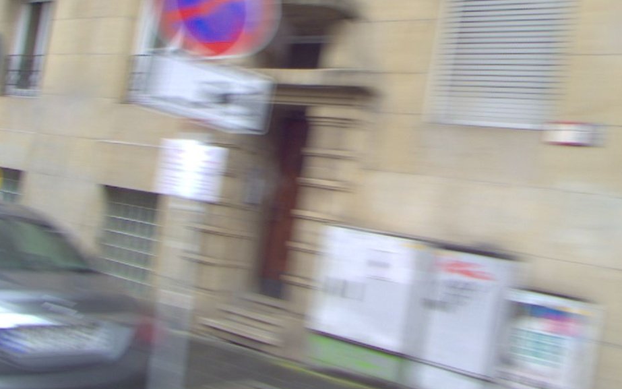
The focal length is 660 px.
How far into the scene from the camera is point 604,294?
5.46 m

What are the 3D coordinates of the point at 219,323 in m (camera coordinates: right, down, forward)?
(-1.08, 1.49, 8.09)

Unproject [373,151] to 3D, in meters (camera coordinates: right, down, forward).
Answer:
(0.69, -0.44, 7.16)

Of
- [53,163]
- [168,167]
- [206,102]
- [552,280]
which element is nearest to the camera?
[206,102]

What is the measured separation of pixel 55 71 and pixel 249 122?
8126 mm

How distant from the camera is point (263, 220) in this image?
8.67m

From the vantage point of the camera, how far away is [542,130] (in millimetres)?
6296

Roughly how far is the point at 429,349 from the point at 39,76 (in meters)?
8.74

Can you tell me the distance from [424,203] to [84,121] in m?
5.92

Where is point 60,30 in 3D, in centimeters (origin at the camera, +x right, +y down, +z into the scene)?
(-386, -244, 1112)

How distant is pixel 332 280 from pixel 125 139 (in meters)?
4.41

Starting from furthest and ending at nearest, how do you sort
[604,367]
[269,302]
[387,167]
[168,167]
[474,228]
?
1. [168,167]
2. [269,302]
3. [387,167]
4. [474,228]
5. [604,367]

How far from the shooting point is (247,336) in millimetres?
7644

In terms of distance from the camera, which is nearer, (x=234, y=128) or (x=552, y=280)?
(x=234, y=128)

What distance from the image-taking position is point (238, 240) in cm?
846

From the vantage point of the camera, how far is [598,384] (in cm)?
537

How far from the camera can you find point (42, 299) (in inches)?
139

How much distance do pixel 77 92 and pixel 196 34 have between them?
736 centimetres

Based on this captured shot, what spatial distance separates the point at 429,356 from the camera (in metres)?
5.98

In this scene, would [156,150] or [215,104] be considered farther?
[156,150]

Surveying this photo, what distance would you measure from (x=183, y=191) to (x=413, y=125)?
11.1 feet

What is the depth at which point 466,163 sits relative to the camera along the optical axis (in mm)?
6456

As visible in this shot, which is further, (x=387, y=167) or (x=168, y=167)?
(x=168, y=167)
